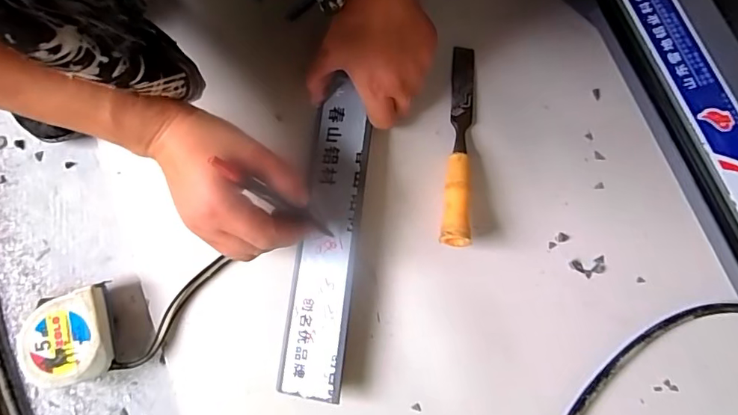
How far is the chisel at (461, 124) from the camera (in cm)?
44.1
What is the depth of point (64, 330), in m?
0.37
